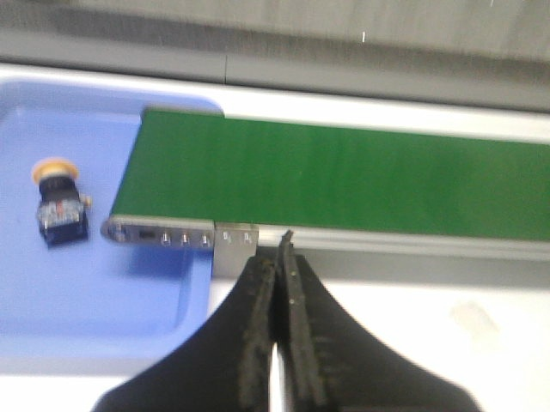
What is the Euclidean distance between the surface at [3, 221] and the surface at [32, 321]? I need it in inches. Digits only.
4
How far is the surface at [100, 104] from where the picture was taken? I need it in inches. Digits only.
19
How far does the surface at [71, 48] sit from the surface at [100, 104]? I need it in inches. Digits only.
5
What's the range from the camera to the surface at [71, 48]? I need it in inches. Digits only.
22
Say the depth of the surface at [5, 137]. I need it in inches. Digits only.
18
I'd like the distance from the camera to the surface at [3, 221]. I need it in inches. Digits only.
15
